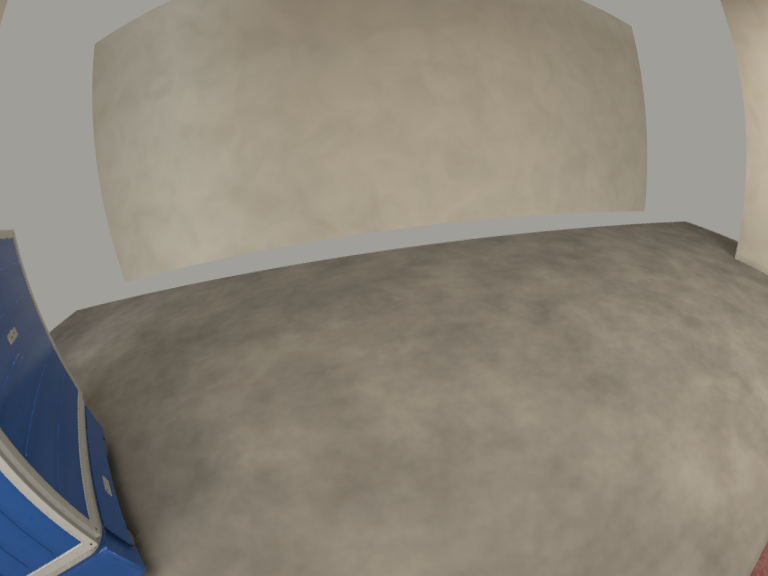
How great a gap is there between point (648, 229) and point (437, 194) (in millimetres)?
2166

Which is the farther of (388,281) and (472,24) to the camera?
(472,24)

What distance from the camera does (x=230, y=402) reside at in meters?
0.744

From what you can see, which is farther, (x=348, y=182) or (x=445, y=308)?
(x=348, y=182)

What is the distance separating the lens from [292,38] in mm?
1690

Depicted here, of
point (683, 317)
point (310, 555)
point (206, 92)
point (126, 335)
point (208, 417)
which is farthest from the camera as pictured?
point (206, 92)

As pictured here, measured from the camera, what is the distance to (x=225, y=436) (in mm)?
623

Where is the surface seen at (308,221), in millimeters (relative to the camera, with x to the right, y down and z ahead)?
(-628, -554, 2343)

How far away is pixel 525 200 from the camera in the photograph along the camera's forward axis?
2541mm

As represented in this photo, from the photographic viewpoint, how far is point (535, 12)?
5.685 feet

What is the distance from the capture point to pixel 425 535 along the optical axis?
0.386 m

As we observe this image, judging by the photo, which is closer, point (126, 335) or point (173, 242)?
point (126, 335)

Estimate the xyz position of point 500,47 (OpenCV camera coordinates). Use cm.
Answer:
(107.3, -221.5, 190.6)

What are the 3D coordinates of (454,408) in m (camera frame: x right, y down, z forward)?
(0.175, 0.299, 0.672)

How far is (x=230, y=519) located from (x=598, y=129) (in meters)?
3.999

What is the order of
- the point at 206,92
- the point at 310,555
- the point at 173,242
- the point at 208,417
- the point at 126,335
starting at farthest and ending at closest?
the point at 173,242
the point at 206,92
the point at 126,335
the point at 208,417
the point at 310,555

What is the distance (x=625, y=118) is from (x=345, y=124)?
334.6 cm

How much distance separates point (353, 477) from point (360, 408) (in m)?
0.207

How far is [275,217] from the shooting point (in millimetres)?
2283

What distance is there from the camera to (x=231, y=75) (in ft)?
5.674

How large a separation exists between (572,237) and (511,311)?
4.307ft

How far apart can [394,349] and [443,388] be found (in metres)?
0.238

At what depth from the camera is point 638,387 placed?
57.2 centimetres
